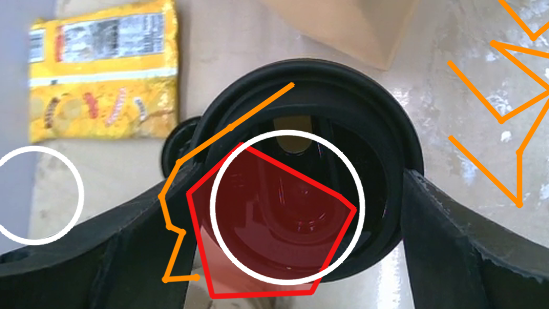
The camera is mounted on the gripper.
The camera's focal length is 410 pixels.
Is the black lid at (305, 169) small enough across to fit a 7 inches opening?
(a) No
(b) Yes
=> (b)
